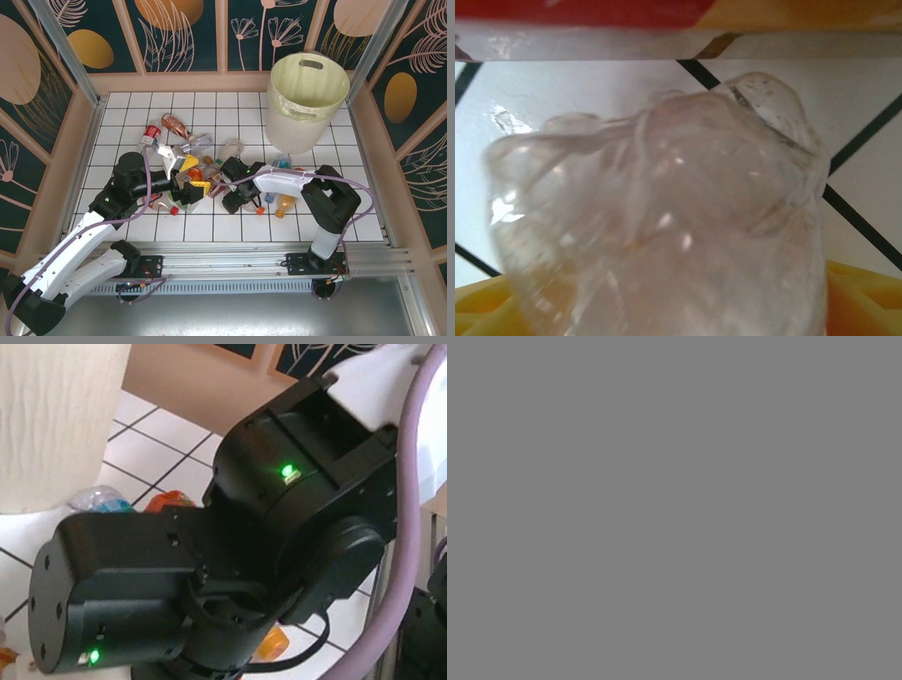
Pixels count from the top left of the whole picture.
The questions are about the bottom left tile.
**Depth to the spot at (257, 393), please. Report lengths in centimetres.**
78.4 cm

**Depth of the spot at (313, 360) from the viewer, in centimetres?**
72.7 cm

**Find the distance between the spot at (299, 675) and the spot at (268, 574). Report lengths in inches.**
11.3 in

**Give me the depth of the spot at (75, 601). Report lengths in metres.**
0.184 m

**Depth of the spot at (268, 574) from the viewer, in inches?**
8.1 in

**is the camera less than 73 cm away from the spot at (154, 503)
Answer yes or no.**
yes

